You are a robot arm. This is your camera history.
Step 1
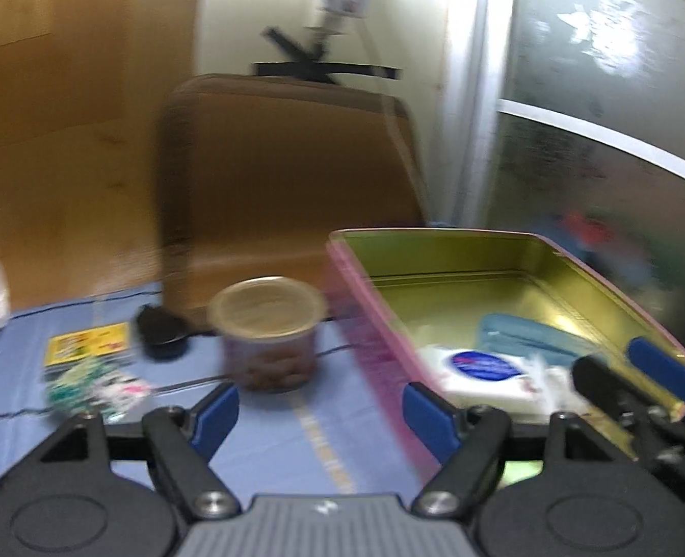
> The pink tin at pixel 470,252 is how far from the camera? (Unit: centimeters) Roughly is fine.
46 centimetres
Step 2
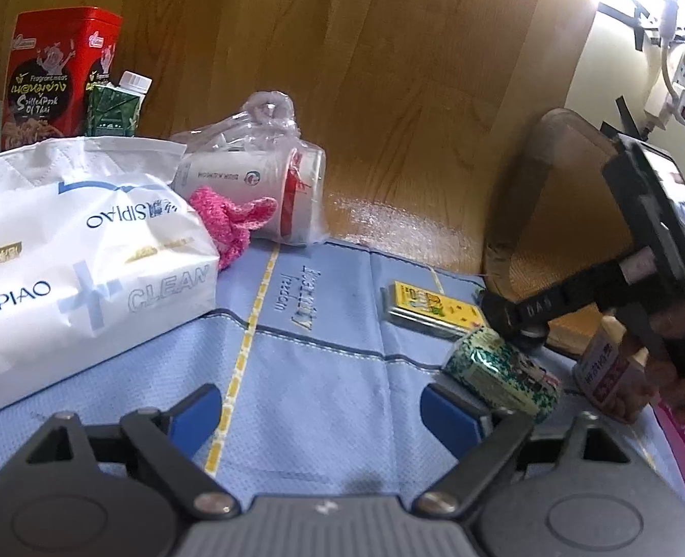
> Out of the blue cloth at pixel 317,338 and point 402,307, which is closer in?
the blue cloth at pixel 317,338
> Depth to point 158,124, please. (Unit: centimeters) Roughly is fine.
37 centimetres
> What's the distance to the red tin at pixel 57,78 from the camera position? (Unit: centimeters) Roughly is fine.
22 centimetres
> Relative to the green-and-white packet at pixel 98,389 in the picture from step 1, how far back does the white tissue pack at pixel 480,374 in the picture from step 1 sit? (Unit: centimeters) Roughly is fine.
6 centimetres
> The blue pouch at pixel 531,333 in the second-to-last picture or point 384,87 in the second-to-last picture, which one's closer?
the blue pouch at pixel 531,333 in the second-to-last picture
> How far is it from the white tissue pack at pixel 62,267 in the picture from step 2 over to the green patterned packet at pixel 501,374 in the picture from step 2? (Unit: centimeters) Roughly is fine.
24 centimetres
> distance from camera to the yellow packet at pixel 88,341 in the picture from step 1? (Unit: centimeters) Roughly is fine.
29 centimetres
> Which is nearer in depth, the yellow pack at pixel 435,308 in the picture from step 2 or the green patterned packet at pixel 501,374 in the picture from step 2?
the green patterned packet
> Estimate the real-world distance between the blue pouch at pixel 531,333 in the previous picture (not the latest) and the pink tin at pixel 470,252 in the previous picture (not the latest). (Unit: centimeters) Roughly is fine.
16 centimetres
